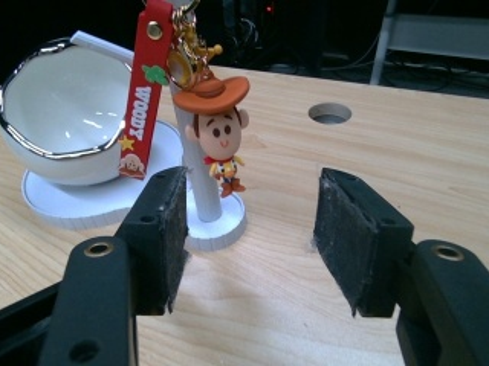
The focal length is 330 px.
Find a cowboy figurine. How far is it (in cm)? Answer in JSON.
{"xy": [220, 121], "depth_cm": 17.6}
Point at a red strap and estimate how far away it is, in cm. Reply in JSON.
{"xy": [148, 80], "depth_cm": 17.3}
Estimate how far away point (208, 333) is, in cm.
21.4
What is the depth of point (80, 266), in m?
0.064
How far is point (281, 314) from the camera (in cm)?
21.8
